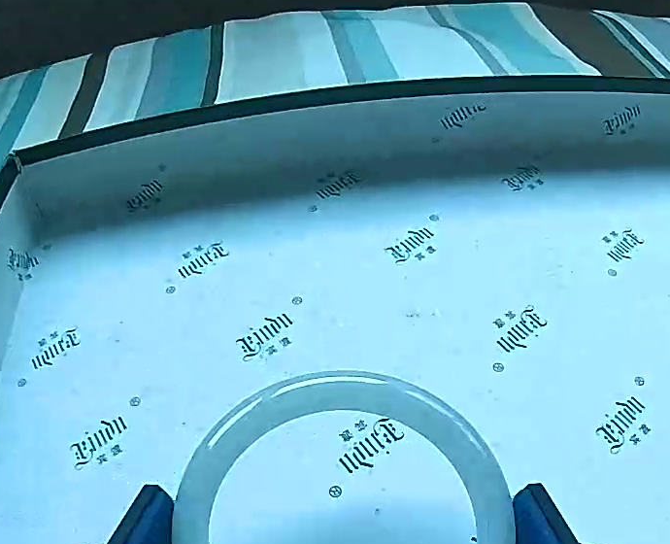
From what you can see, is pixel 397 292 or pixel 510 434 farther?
pixel 397 292

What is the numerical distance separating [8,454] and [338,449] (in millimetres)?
103

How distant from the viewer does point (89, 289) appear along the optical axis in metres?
0.203

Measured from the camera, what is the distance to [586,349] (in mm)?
170

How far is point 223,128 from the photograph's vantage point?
21.9cm

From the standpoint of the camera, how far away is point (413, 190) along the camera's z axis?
22.5cm

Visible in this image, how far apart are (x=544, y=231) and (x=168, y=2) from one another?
0.531 metres

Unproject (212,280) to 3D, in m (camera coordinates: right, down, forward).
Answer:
(-0.042, 0.002, 0.201)

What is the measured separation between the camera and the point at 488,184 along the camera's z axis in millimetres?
226

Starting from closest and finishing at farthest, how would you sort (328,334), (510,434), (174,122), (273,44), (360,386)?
1. (360,386)
2. (510,434)
3. (328,334)
4. (174,122)
5. (273,44)

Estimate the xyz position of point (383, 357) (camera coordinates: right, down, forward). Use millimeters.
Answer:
(14, 25, 174)

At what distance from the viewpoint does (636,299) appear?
0.182 meters

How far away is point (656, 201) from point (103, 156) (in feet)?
0.721

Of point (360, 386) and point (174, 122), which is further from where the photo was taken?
point (174, 122)

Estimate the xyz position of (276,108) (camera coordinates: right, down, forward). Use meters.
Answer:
(-0.022, -0.062, 0.217)

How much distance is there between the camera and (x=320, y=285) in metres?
0.195

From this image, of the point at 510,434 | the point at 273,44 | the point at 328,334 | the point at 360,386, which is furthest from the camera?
the point at 273,44

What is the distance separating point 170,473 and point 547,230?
151 mm

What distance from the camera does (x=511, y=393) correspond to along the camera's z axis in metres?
0.162

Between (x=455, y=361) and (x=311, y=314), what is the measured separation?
1.88 inches

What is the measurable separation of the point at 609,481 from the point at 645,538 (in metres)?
0.019

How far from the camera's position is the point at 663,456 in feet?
0.469

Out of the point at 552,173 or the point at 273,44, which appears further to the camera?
the point at 273,44
